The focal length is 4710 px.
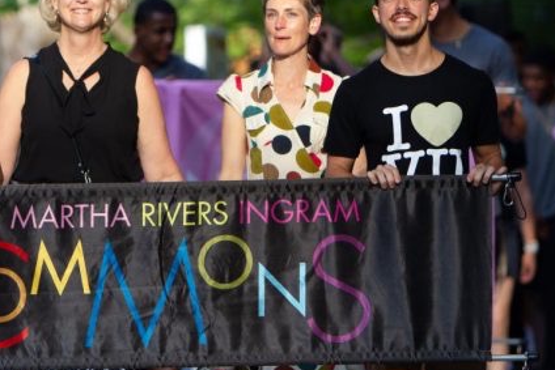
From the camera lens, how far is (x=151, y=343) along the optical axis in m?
15.6

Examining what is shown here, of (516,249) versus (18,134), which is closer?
(18,134)

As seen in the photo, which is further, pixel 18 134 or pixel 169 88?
pixel 169 88

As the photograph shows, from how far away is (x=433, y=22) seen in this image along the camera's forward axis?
24.0m

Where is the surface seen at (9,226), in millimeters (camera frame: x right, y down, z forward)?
(-895, 140, 15741)

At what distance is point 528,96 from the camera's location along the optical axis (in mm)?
28863

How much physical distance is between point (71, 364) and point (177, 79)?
10.9 m

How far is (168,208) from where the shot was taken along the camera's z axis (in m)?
15.8

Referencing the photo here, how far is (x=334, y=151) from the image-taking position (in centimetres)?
1623

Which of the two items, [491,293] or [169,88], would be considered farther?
[169,88]

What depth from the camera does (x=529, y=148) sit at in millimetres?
28844

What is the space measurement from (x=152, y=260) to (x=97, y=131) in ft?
4.16

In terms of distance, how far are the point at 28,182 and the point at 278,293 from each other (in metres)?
1.72

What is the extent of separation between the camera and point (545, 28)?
74901 mm

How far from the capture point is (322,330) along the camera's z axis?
15597 mm

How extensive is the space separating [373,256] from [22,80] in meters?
2.01

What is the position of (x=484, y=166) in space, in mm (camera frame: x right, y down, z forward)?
(683, -60, 15529)

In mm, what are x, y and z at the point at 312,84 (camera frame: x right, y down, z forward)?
(130, -379, 17747)

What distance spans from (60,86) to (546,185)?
12.0 meters

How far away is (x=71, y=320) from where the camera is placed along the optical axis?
51.4 ft

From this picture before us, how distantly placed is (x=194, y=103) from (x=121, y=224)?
36.2 feet
